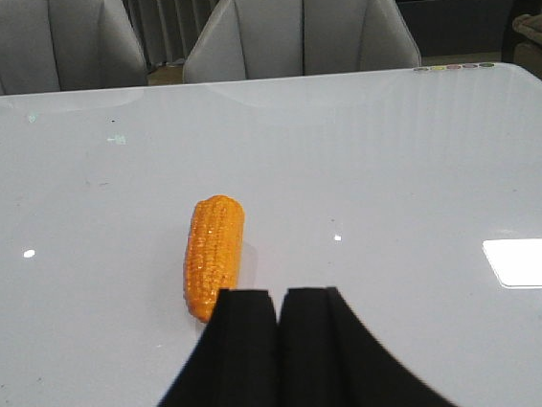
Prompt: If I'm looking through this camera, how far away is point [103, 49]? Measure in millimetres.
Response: Approximately 1108 millimetres

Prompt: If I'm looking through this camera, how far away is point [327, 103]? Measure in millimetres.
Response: Approximately 739 millimetres

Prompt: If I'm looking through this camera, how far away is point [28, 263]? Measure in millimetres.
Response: Approximately 432 millimetres

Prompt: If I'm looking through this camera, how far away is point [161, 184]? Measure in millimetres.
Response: Approximately 549 millimetres

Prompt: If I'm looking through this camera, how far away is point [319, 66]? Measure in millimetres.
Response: Approximately 1027 millimetres

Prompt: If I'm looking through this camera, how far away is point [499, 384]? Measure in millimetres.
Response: Approximately 288 millimetres

